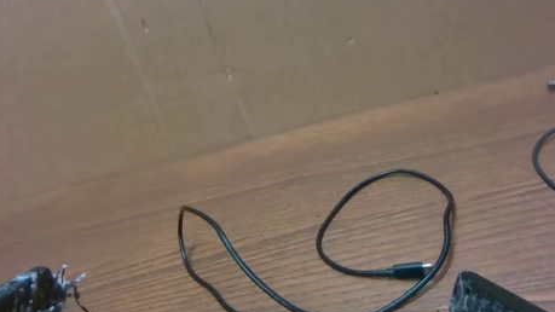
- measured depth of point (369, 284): 32.4 centimetres
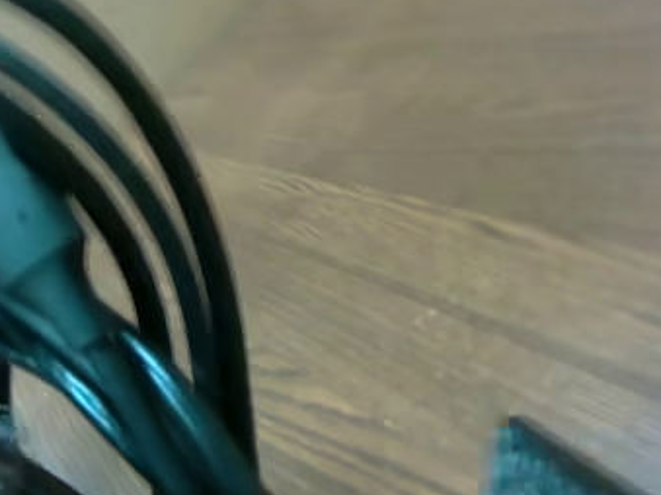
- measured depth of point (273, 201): 60.9 centimetres
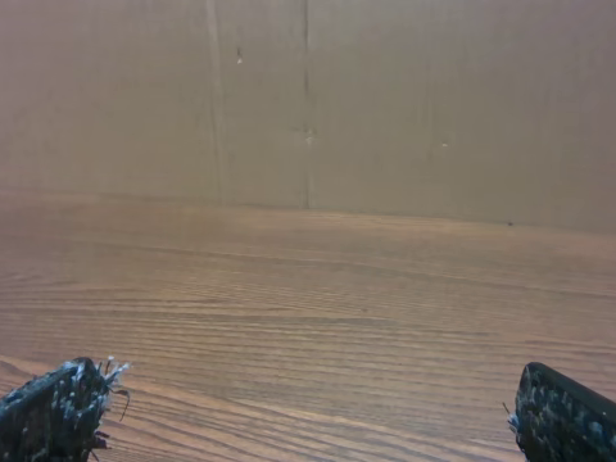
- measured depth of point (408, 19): 52.0 centimetres
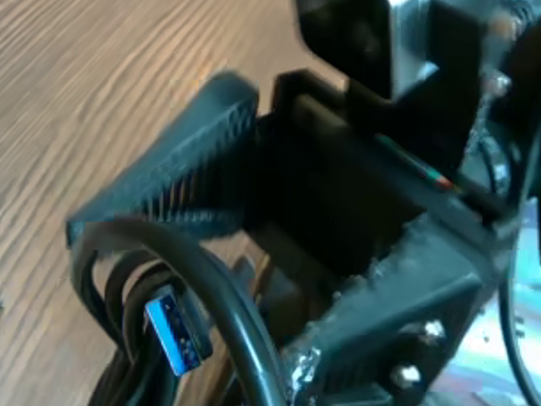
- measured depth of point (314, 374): 13.9 centimetres
